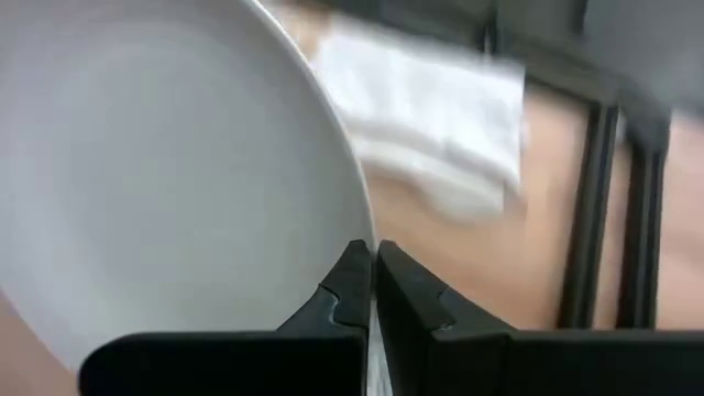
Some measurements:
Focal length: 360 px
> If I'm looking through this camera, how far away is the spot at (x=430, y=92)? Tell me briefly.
The spot at (x=430, y=92) lies at roughly 38.1 centimetres from the camera.
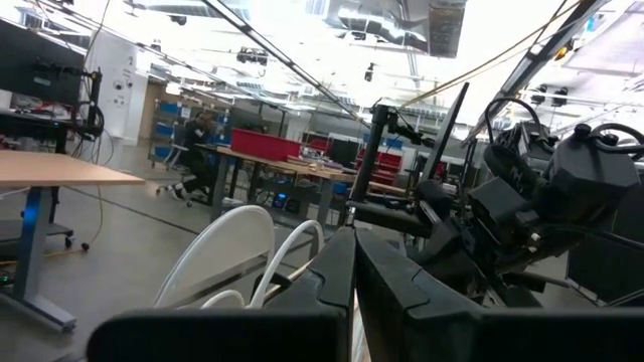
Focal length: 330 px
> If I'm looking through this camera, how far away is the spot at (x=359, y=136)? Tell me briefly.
The spot at (x=359, y=136) lies at roughly 513.0 centimetres from the camera.
